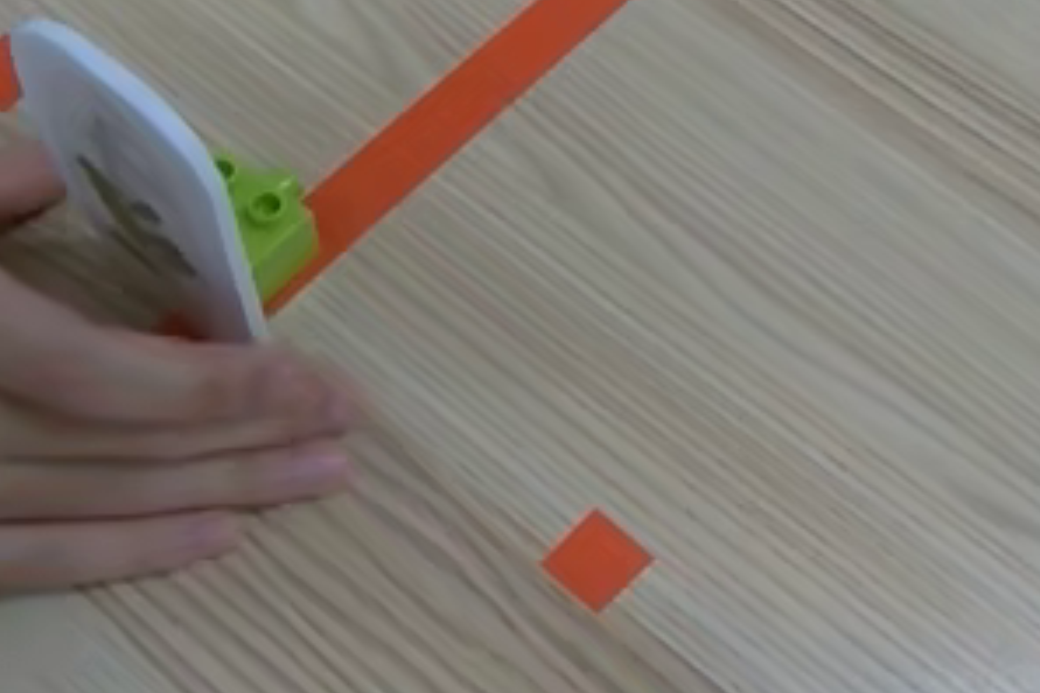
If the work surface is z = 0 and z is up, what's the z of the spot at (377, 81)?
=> 0.0 cm.
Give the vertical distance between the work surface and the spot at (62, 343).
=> 5.4 cm.
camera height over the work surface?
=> 31.8 cm.
